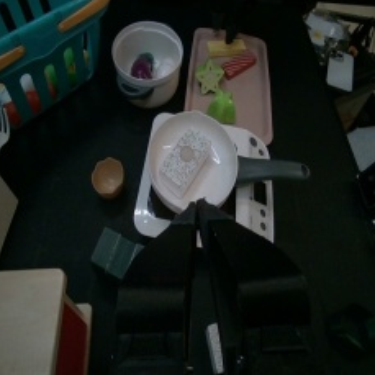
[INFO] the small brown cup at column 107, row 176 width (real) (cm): 4
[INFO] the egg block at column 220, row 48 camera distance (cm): 51
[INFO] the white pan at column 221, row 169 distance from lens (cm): 33
